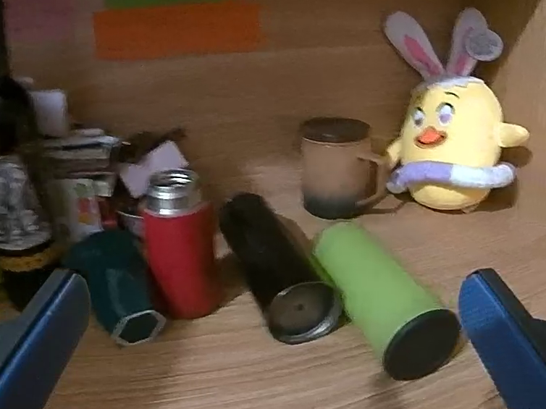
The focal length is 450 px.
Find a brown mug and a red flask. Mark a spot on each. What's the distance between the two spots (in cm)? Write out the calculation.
Brown mug: at (337, 147), depth ≈ 52.6 cm
Red flask: at (176, 216), depth ≈ 34.4 cm
Difference across the image ≈ 16.2 cm
Depth difference = 52.6 − 34.4 = 18.2 cm
Straight-line distance = √(difference across the image² + depth difference²) = √(16.2² + 18.2²) = 24.4 cm
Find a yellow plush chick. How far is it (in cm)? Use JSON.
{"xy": [454, 134], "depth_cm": 51.7}
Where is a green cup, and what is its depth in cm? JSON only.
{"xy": [402, 320], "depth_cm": 27.8}
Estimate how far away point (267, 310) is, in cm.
33.1
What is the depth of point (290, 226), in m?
0.552
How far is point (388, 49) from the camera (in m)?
0.612
